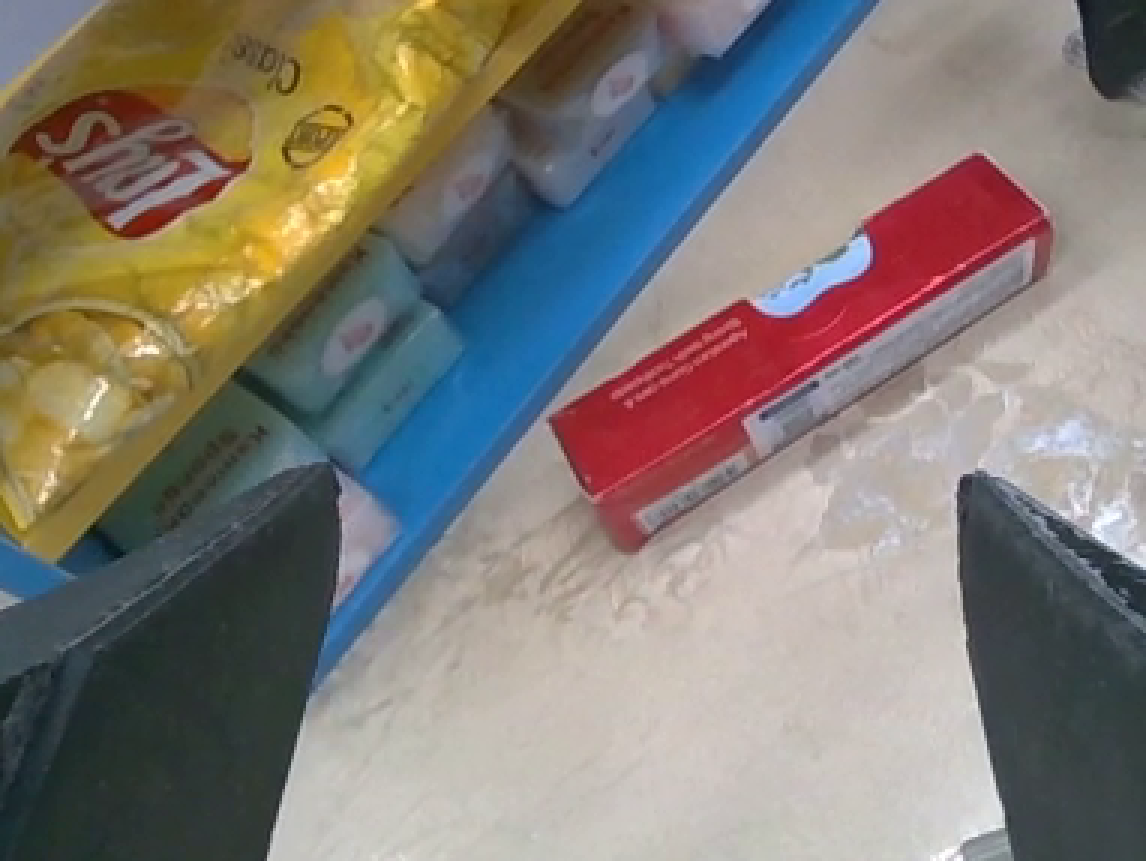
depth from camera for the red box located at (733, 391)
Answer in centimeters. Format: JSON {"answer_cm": 39.4}
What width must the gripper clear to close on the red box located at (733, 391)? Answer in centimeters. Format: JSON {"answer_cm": 4.8}
